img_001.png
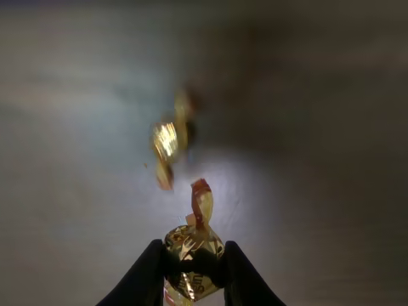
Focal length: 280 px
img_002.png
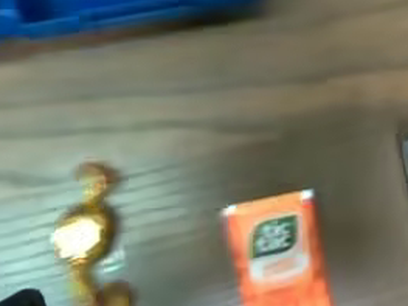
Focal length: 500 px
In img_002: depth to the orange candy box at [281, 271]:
20.3cm
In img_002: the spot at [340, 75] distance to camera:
22.9cm
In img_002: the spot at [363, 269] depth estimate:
22.0cm
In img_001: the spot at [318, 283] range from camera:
19.3cm
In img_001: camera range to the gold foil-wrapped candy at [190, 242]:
8.1cm
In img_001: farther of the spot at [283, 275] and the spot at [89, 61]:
The spot at [283, 275]
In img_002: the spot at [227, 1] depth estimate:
20.1cm
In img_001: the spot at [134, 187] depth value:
17.4cm
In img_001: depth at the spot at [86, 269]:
18.9cm
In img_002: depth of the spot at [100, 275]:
21.9cm
